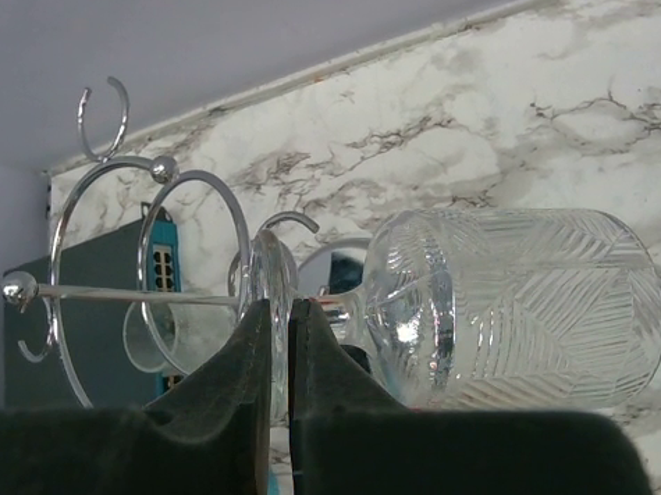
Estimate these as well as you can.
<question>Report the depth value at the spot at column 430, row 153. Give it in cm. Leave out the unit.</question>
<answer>46.3</answer>
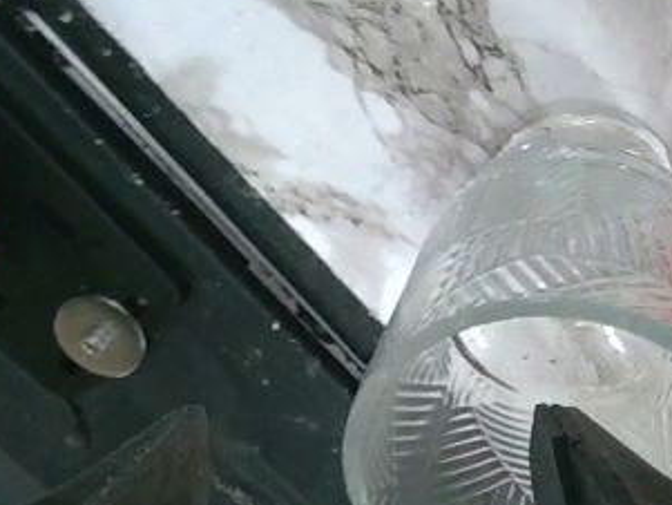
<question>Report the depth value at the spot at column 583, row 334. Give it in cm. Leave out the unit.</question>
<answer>24.1</answer>
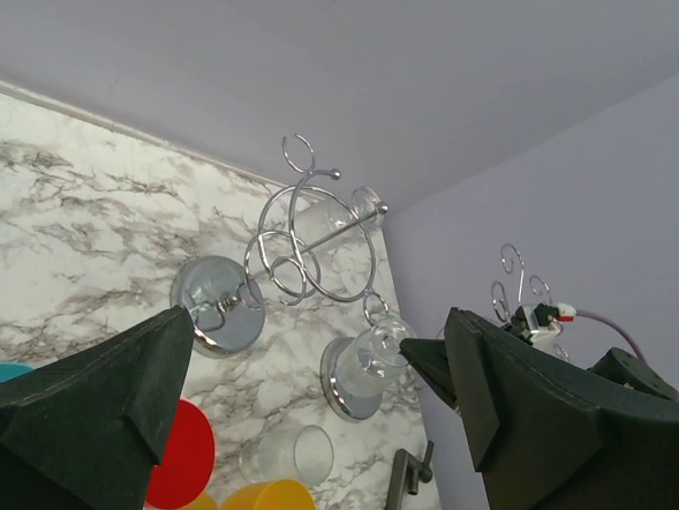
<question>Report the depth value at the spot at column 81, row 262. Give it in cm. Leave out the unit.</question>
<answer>52.6</answer>
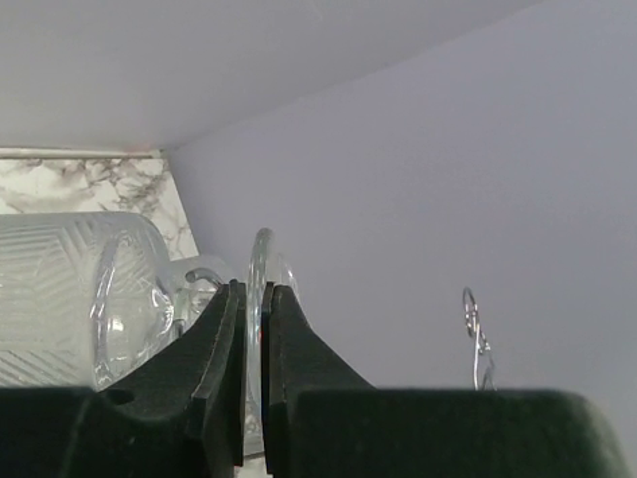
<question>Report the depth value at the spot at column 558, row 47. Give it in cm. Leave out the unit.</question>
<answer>65.9</answer>
